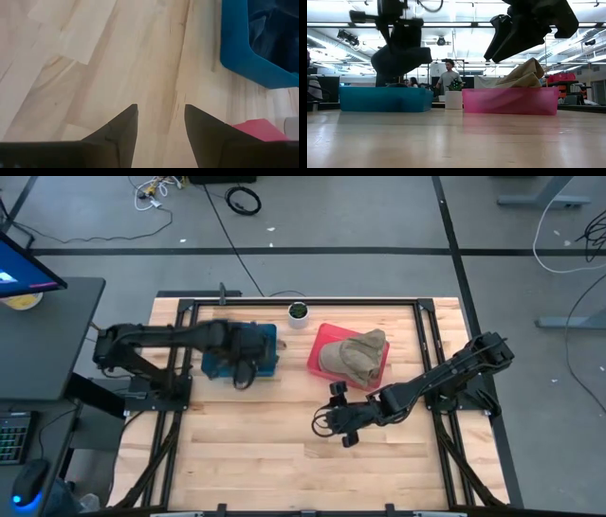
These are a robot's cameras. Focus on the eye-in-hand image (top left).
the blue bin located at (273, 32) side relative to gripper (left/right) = Right
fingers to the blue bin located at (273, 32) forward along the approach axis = 23.9 centimeters
